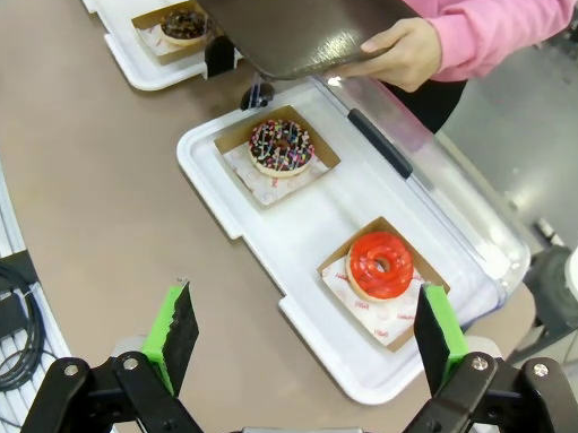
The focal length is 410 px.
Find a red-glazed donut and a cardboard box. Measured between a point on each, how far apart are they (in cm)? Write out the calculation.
Red-glazed donut: pixel (380, 268), depth ~ 52.5 cm
Cardboard box: pixel (236, 136), depth ~ 60.4 cm
Gap in the image plane ~ 27.0 cm
Depth gap = 60.4 - 52.5 = 7.9 cm
Distance = sqrt(gap in the image plane**2 + depth gap**2) = sqrt(27.0**2 + 7.9**2) = 28.1 cm
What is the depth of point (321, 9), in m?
0.477
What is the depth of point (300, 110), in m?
0.669
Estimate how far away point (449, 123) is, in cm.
210.6
